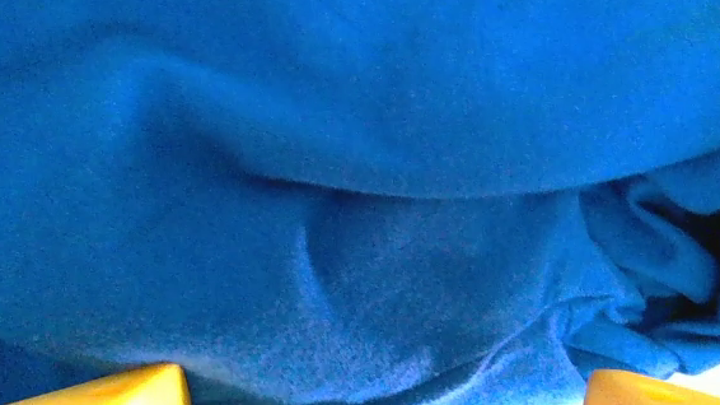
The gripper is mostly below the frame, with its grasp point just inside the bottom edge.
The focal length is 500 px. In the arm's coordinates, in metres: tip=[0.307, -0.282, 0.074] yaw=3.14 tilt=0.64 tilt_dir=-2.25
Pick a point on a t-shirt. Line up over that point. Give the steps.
T-shirt: at (383, 164)
Going straight down, the gripper lands at: (379, 388)
Error right in the image ≈ -0.001 m
Error up in the image ≈ 0.042 m
Image right, in the arm's axes = (cos(yaw), sin(yaw)) = (cos(3.14), sin(3.14)) = (-1.000, 0.002)
Image up, in the arm's axes = (-sin(yaw), cos(yaw)) = (-0.002, -1.000)
Move = error right × image right + error up × image up = -0.001 × (-1.000, 0.002) + 0.042 × (-0.002, -1.000) = (0.001, -0.042) m
Goal = tip + move = (0.307, -0.282) + (0.001, -0.042) = (0.308, -0.324) m
Length of the move = √(0.001² + (-0.042)²) = 0.042 m
Lined up already (within 0.02 m)? 0.042 ≥ 0.02, so no
